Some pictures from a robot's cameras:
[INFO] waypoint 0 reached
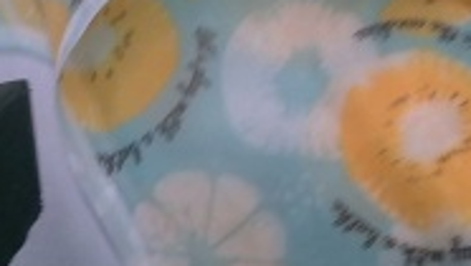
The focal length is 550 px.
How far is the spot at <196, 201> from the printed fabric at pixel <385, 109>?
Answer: 5.5 cm.
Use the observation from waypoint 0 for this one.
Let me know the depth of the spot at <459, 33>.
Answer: 15.0 cm.
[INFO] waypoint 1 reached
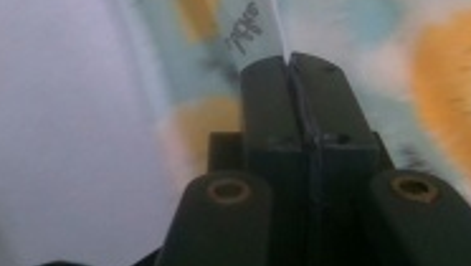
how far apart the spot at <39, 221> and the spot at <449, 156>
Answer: 9.2 cm.
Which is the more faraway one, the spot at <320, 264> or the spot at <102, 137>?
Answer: The spot at <102, 137>.
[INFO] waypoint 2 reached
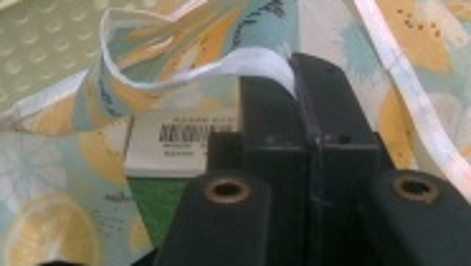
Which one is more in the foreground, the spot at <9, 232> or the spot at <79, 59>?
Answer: The spot at <9, 232>.
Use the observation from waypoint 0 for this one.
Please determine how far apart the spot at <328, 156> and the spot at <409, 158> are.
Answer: 2.1 cm.
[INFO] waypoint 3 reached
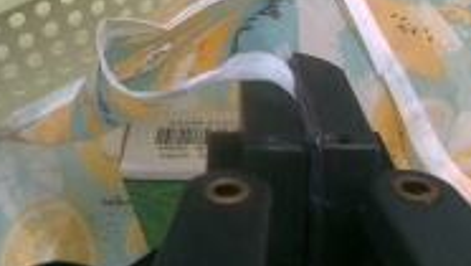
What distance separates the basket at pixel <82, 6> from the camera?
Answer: 30.9 cm.
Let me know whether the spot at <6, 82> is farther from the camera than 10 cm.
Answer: Yes.
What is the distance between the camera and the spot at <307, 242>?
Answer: 8.5 cm.
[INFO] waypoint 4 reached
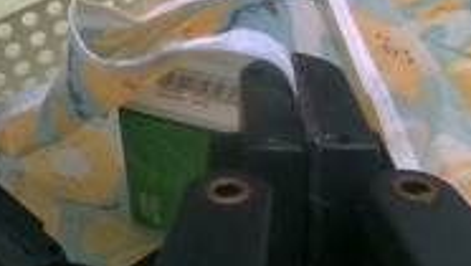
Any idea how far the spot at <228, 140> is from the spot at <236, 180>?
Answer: 1.5 cm.
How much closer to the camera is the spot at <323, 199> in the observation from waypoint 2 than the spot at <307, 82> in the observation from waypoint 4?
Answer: 2.1 cm.
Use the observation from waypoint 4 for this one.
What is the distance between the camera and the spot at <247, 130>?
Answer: 8.5 cm.
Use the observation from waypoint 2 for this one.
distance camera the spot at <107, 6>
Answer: 31.9 cm.
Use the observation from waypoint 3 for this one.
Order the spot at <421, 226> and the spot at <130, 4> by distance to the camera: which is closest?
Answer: The spot at <421, 226>.
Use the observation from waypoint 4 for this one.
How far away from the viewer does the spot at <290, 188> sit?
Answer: 8.2 cm.
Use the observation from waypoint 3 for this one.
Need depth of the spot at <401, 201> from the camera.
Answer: 7.0 cm.
